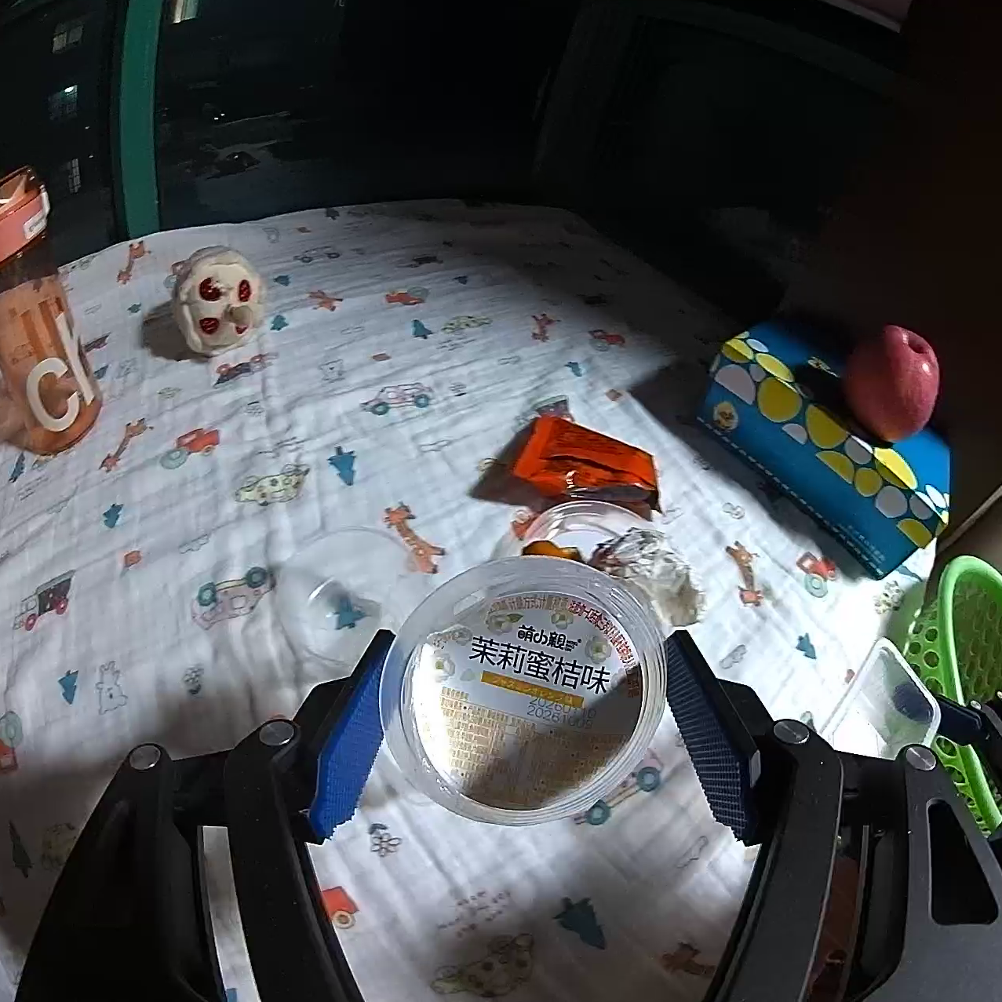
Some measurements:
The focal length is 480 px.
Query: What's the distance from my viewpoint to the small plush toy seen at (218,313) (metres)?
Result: 0.290 m
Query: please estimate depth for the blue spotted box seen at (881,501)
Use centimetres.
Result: 28.8 cm
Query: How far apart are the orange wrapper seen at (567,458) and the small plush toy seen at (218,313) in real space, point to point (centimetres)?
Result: 28.7 cm
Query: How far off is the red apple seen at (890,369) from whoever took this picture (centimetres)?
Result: 25.7 cm
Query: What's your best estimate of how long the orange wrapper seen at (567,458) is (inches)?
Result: 3.6 in
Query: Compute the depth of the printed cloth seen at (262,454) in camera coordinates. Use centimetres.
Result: 27.7 cm
